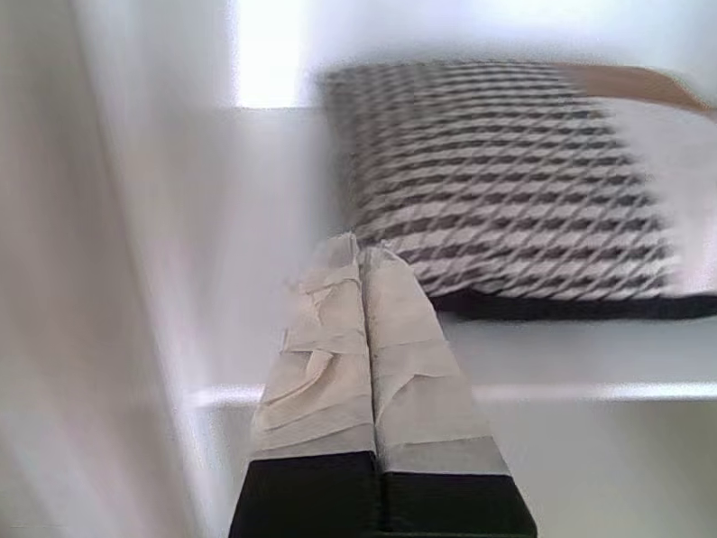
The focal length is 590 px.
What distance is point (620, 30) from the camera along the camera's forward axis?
0.71 m

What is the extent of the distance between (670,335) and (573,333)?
0.275ft

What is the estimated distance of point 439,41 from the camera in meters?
0.72

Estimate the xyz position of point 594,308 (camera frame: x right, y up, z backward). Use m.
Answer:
(0.170, -0.029, -0.449)

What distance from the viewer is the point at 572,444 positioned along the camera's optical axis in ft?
3.18

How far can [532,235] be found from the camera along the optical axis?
0.44 metres

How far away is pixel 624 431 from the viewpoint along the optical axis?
39.21 inches

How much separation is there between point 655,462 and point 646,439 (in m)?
0.04

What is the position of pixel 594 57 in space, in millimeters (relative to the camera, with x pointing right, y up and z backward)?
(276, 249, -736)

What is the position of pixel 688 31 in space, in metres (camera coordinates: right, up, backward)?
(0.370, 0.268, -0.716)

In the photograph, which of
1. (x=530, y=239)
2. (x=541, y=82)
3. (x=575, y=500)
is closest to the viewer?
(x=530, y=239)

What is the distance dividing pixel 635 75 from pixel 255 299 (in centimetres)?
53.0

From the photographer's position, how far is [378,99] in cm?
66.4

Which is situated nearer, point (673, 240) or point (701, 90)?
point (673, 240)

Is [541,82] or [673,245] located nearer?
[673,245]

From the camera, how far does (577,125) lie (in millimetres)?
548

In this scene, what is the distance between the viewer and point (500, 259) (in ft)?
1.42

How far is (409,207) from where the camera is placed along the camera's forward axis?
1.530 ft

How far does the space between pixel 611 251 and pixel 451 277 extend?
0.386 ft

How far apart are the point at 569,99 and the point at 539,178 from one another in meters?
0.17

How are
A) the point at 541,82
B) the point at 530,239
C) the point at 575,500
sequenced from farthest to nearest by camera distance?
the point at 575,500
the point at 541,82
the point at 530,239

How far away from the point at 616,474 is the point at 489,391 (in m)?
0.59
